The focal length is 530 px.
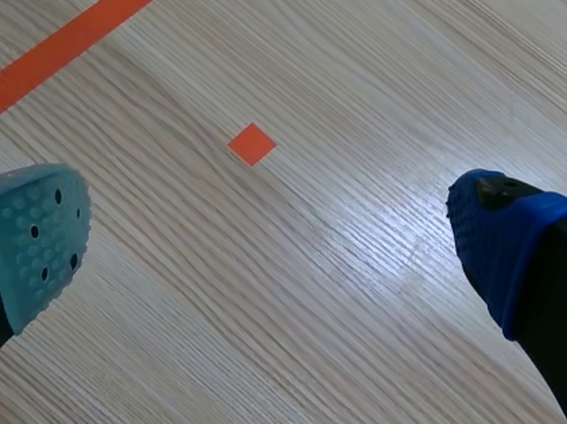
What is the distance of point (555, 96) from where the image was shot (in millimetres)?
338

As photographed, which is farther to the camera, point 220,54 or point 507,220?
point 220,54

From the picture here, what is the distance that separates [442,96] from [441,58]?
0.093ft

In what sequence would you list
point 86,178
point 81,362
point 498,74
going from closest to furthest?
point 81,362 < point 86,178 < point 498,74

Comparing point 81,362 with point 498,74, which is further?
point 498,74

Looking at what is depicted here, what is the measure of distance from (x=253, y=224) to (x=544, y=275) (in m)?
0.205

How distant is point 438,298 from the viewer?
0.941 ft

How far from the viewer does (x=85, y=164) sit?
0.280 metres

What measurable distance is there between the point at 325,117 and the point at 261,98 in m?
0.039

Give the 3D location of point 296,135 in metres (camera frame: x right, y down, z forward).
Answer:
(0.008, -0.044, 0.303)

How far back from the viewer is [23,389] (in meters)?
0.247

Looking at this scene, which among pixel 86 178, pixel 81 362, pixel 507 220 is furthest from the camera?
pixel 86 178

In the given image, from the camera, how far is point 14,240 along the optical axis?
104 millimetres

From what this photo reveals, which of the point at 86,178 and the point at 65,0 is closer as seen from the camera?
the point at 86,178

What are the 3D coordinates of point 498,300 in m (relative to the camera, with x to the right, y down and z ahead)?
(0.042, 0.017, 0.101)

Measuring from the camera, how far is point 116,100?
29.3 cm

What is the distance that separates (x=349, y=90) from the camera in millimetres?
316

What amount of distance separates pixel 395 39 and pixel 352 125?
0.072m

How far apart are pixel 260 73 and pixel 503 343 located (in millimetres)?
206

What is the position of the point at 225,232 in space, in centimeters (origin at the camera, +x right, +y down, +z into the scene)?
(-3.0, 1.0, 28.1)

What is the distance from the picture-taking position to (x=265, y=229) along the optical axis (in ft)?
0.932

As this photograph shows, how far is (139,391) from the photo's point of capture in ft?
0.831

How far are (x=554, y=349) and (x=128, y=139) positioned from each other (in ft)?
0.806
